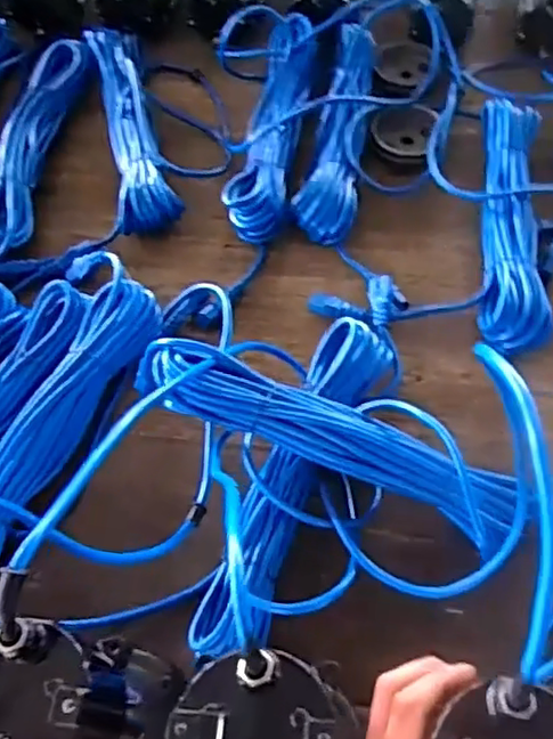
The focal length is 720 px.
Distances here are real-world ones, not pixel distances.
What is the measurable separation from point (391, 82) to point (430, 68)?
54 millimetres

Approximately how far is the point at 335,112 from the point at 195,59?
1.067 feet

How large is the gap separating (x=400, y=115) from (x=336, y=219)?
7.19 inches

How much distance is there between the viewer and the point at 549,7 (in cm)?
92.9

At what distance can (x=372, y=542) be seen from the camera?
25.33 inches

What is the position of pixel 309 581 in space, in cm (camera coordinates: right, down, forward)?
(2.9, 18.6, 63.3)

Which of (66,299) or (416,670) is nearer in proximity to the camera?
(416,670)

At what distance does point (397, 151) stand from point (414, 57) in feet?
0.613

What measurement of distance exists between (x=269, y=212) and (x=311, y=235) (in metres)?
0.054

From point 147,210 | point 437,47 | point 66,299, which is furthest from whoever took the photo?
point 437,47

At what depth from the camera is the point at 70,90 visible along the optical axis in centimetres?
96.2

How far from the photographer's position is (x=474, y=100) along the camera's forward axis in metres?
0.922

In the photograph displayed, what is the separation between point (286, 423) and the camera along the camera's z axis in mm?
629

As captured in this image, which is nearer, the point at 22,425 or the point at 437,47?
the point at 22,425

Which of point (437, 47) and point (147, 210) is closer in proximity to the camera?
point (147, 210)

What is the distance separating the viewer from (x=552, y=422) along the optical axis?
0.734m

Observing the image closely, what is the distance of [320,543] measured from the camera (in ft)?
2.115

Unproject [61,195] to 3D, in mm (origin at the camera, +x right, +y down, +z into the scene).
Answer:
(-262, -212, 892)

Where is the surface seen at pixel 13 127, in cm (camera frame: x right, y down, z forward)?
(-33.0, -30.4, 92.3)

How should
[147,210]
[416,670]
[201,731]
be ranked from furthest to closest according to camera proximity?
1. [147,210]
2. [416,670]
3. [201,731]

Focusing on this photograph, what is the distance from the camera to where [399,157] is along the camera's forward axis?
35.39 inches

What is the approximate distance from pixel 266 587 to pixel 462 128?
639 millimetres

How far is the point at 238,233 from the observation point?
82.9 cm
